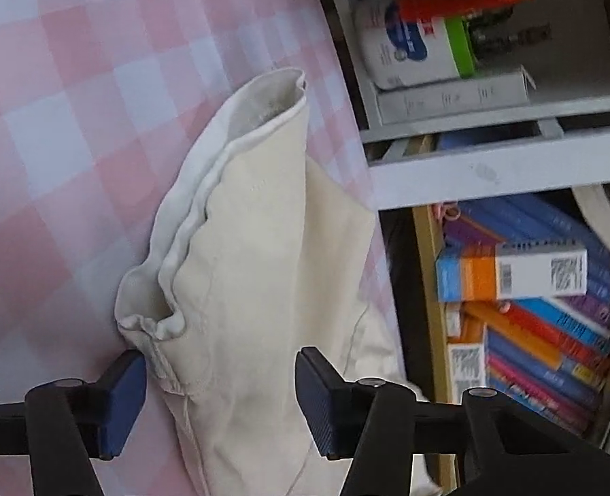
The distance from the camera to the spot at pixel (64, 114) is 134 mm.
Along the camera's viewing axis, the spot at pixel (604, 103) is 383 mm out.
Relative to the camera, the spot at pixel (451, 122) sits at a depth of 441 mm.
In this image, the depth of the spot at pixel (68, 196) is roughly 135 mm.
